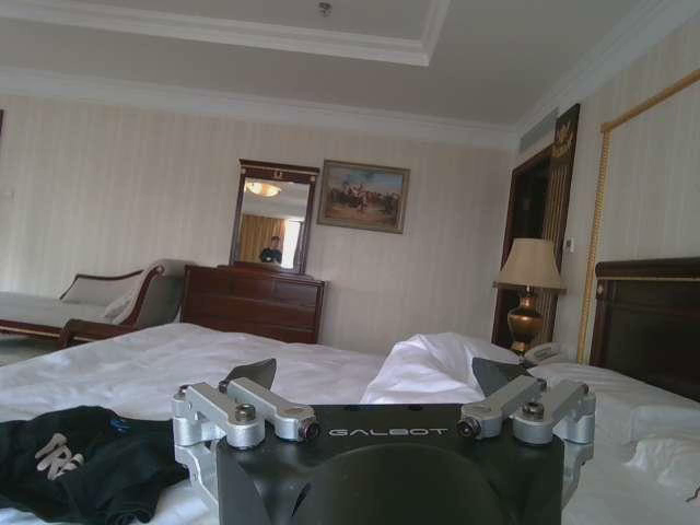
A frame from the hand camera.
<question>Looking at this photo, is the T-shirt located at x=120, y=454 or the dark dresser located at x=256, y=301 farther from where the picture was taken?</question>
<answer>dark dresser</answer>
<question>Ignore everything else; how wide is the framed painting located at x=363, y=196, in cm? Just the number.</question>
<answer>75.1</answer>
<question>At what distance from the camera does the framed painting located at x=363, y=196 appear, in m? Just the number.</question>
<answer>3.904</answer>
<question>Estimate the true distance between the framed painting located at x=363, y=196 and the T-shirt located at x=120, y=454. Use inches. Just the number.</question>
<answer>135.4</answer>
